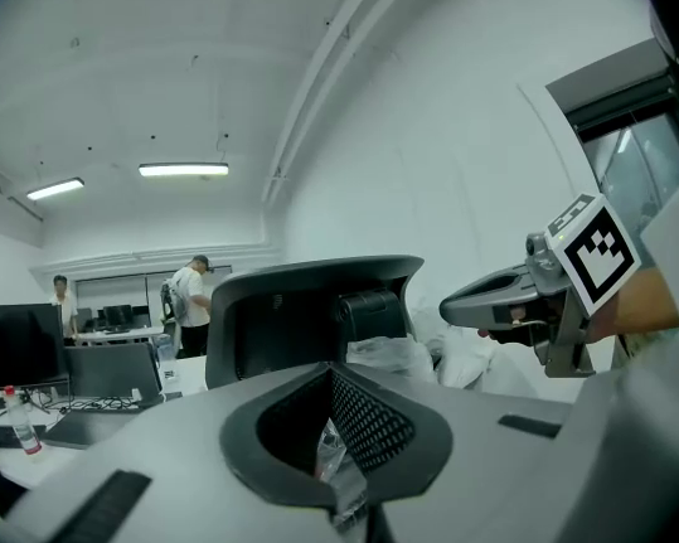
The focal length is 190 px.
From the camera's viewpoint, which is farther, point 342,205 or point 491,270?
point 342,205

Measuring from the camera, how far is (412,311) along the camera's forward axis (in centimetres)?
99.3

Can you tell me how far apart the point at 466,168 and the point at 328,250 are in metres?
1.637

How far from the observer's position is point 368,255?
5.204ft

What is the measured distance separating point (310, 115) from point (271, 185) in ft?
5.089

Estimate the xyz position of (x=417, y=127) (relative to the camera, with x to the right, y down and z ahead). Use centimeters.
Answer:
(49.8, -88.9, 97.5)

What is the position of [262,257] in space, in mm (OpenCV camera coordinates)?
(-1557, -282, 3651)

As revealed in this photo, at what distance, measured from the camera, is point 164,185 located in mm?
2385

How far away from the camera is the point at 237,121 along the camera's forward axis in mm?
1911

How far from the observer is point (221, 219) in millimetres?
3131

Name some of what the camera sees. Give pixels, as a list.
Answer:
- headrest (301, 315)

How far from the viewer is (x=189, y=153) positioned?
2109mm

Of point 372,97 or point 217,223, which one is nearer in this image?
point 372,97

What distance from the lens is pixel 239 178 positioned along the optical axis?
3071mm

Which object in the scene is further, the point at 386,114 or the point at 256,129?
the point at 256,129

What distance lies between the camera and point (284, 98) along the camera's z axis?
1.779 m

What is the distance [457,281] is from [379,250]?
25.60 inches

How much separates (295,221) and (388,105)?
2354 millimetres
